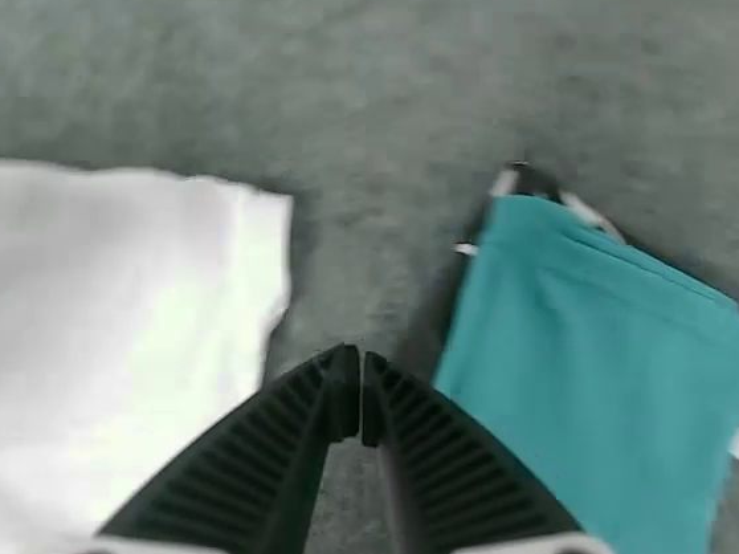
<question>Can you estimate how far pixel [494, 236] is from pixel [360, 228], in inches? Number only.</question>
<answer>2.7</answer>
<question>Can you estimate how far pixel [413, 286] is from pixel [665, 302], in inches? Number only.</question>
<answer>4.8</answer>
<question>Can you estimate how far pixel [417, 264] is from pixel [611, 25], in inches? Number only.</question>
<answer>6.8</answer>
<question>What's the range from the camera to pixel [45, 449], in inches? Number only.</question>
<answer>11.2</answer>
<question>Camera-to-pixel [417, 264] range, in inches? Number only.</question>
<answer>12.1</answer>
